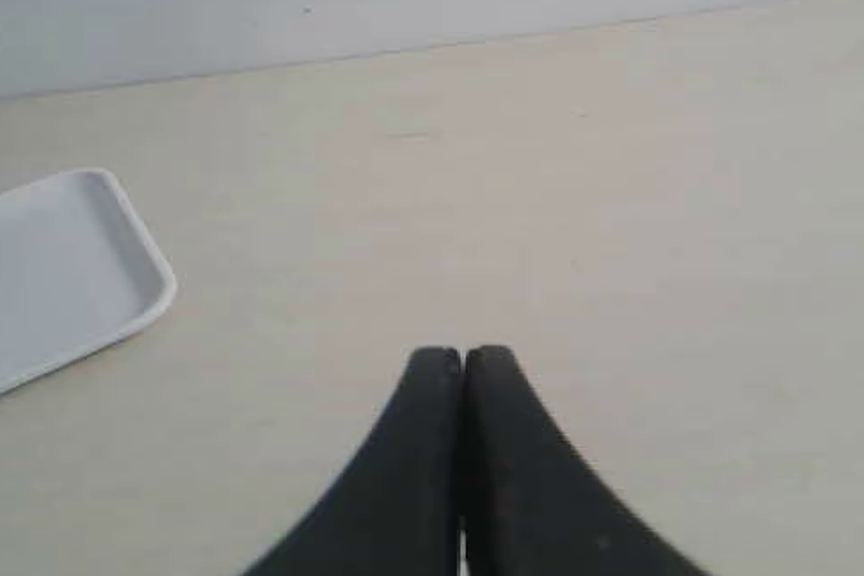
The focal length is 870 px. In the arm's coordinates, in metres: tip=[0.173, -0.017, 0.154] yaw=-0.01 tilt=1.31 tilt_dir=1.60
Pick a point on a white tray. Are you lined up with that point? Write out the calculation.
White tray: pixel (4, 292)
Where the gripper would land if lowered vertically: below the picture
Error right in the picture ≈ -0.268 m
Error up in the picture ≈ 0.271 m
Picture right, in the arm's axes = (cos(yaw), sin(yaw)) = (cos(-0.01), sin(-0.01)) = (1.000, -0.010)
Picture up, in the arm's axes = (-sin(yaw), cos(yaw)) = (0.010, 1.000)
Move = error right × picture right + error up × picture up = -0.268 × (1.000, -0.010) + 0.271 × (0.010, 1.000) = (-0.265, 0.274) m
New position = tip + move = (0.173, -0.017) + (-0.265, 0.274) = (-0.092, 0.257) m
Length of the move = √((-0.265)² + 0.274²) = 0.381 m
Lined up (within 0.02 m)? 0.381 ≥ 0.02, so no
